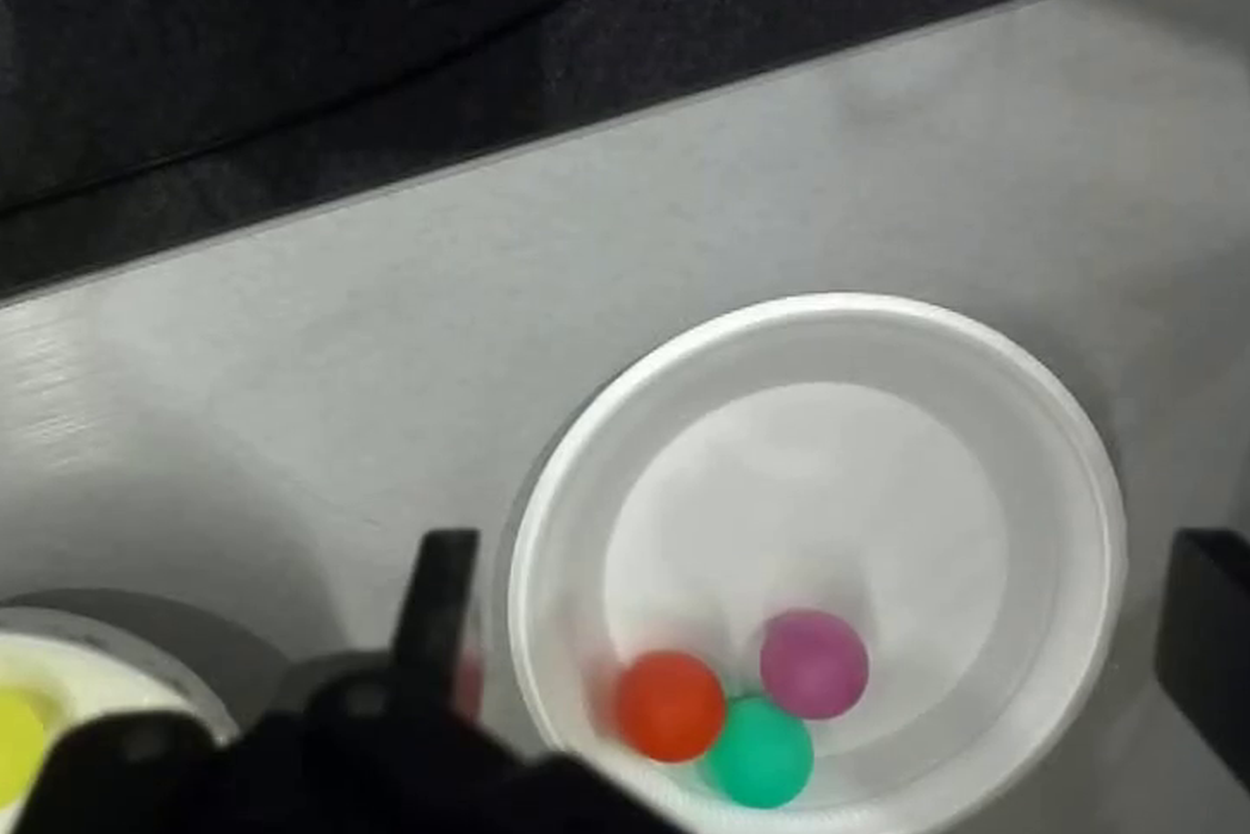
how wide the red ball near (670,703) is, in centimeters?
4.3 centimeters
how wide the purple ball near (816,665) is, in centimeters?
3.8 centimeters
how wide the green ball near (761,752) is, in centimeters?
3.5 centimeters
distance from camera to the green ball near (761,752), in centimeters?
45.1 centimeters
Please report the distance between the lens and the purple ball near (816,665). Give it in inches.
17.6 inches
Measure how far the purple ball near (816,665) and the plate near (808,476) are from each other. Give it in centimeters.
6.8 centimeters
